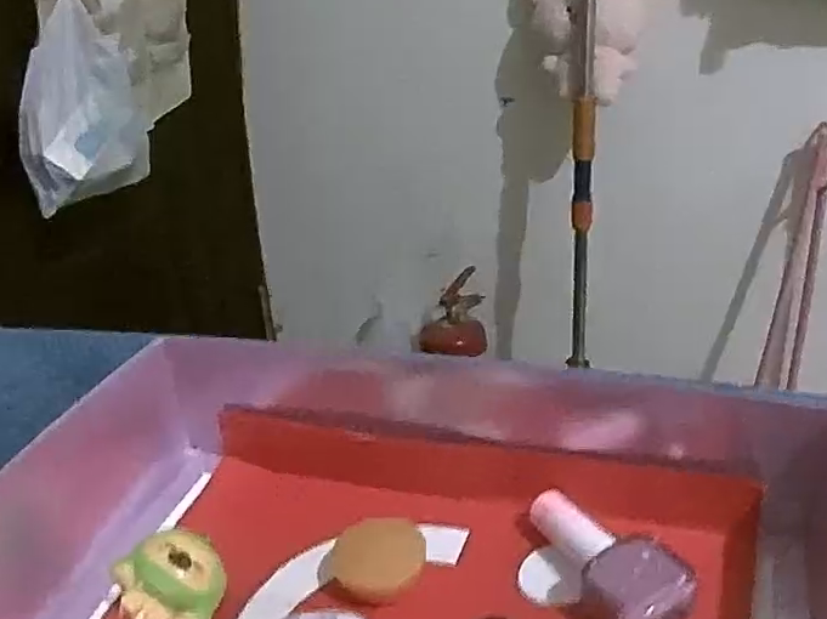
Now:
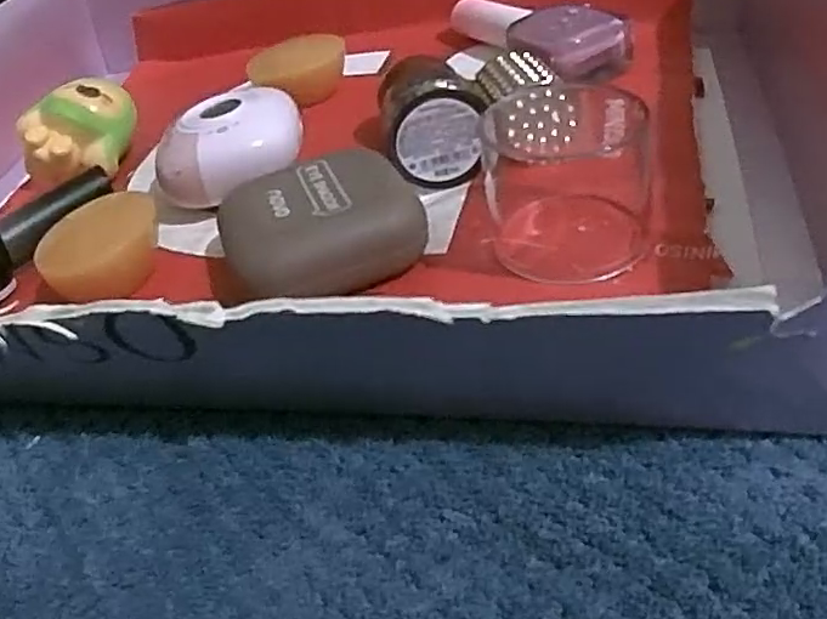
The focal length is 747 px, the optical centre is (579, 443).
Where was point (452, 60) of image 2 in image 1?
[525, 566]
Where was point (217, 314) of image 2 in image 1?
out of view
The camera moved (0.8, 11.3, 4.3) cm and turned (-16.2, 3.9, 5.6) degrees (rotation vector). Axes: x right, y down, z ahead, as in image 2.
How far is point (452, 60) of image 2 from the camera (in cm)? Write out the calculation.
Same point in image 1: (525, 566)
Lens distortion: too large to triangulate
Depth by eye ≈ 25.4 cm
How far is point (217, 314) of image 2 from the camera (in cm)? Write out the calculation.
Same point in image 1: out of view, so can't triangulate
Depth by eye ≈ 10.9 cm
